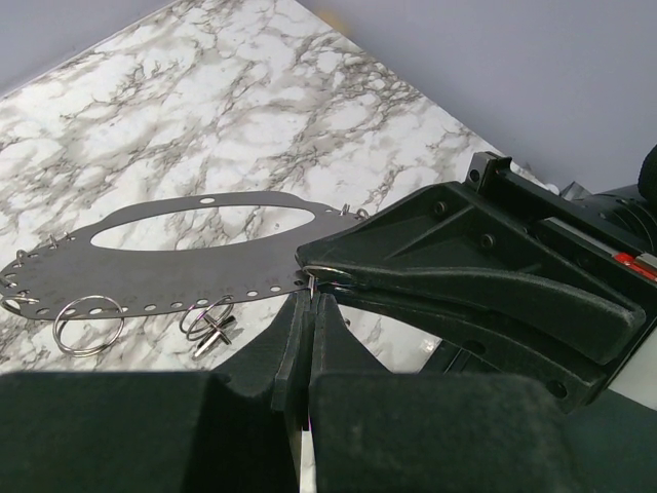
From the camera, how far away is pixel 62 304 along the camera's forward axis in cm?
15.4

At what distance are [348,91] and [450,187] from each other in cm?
55.8

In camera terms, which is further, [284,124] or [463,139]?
[463,139]

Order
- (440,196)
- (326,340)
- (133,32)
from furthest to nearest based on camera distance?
(133,32), (440,196), (326,340)

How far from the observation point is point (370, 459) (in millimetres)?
30

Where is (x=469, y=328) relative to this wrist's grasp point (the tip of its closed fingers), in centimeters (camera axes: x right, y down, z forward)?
(6.2, 1.2, 1.3)

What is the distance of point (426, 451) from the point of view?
3.0cm

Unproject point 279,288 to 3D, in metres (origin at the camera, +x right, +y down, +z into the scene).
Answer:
(-0.021, 0.015, 0.166)

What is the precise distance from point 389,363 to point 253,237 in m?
0.25

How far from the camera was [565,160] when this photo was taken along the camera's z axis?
0.67 m

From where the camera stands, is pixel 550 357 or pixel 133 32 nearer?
pixel 550 357

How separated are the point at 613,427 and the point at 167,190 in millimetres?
688

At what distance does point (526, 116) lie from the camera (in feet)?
2.15

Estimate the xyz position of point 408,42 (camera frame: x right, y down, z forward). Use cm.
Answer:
(13.3, -36.5, 69.9)

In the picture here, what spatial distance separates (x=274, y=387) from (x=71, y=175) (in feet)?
2.02

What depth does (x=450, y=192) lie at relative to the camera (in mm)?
186

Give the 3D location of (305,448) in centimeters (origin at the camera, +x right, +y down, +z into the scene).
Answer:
(-0.4, 2.8, 5.8)

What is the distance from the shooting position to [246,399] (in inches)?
1.68

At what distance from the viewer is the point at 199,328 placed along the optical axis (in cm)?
50.1

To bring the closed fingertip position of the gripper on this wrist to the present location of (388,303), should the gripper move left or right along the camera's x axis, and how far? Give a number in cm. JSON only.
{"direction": "right", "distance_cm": 3.0}

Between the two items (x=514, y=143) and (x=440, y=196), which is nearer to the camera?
(x=440, y=196)

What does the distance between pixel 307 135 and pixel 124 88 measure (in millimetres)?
293

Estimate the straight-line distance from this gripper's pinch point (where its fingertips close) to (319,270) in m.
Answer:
0.02

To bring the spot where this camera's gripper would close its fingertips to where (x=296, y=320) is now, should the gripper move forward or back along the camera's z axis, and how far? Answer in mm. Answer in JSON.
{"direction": "back", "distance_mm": 38}

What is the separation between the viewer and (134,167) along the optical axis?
572 millimetres

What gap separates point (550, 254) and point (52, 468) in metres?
0.16

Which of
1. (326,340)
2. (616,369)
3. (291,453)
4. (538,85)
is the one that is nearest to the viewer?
(291,453)
